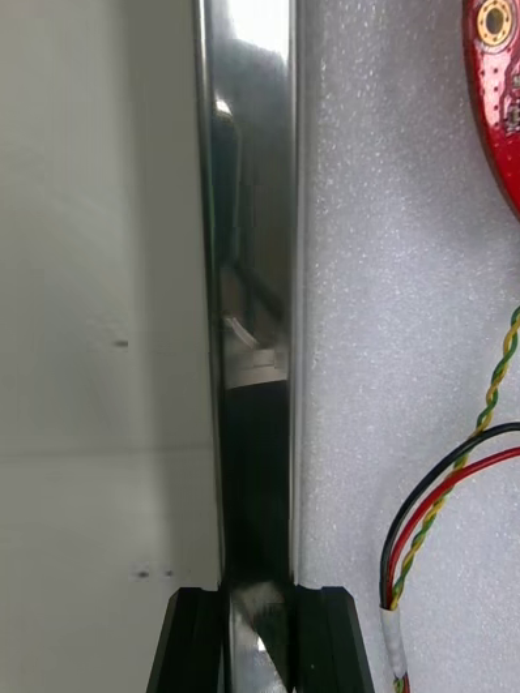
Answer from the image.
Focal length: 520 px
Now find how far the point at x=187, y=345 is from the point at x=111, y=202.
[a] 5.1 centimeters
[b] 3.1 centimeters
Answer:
b
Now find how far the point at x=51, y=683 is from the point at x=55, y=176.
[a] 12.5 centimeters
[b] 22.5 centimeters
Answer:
a
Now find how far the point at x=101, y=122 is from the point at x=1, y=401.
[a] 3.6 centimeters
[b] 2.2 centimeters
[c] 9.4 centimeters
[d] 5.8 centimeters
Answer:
d
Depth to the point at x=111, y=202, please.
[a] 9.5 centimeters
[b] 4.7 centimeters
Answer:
a
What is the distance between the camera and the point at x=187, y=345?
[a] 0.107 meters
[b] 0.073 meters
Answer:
a
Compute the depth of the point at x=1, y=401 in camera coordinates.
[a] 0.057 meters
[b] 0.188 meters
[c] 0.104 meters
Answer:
c
